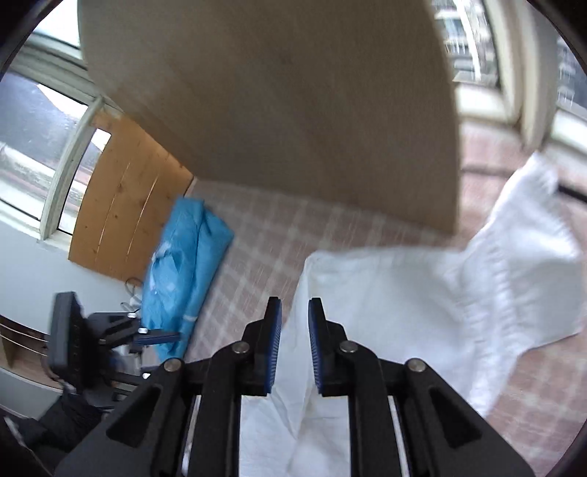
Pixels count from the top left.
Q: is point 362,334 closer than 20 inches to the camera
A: Yes
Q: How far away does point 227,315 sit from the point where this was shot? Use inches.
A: Its depth is about 11 inches.
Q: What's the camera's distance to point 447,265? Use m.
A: The camera is 0.14 metres from point 447,265.
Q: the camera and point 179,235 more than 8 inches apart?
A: Yes
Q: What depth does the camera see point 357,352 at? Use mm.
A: Somewhere near 69 millimetres.
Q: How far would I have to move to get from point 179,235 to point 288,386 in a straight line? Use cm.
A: Looks like 25 centimetres.
